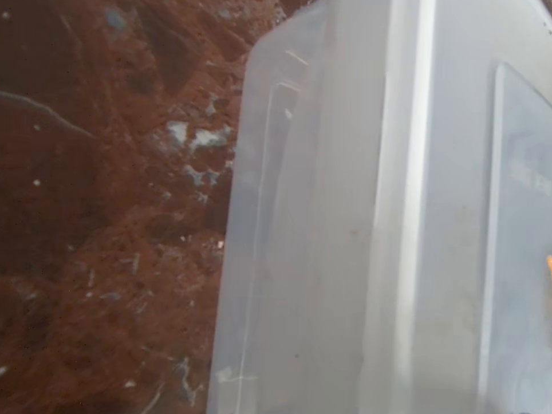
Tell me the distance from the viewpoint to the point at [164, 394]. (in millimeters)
Its depth is about 124 mm.

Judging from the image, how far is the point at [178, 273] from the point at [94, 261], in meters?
Best guess: 0.021 m.

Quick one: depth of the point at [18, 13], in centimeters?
I'd estimate 11.0 cm.

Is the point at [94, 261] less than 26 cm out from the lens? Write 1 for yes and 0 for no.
1

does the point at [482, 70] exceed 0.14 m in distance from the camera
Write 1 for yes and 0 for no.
0

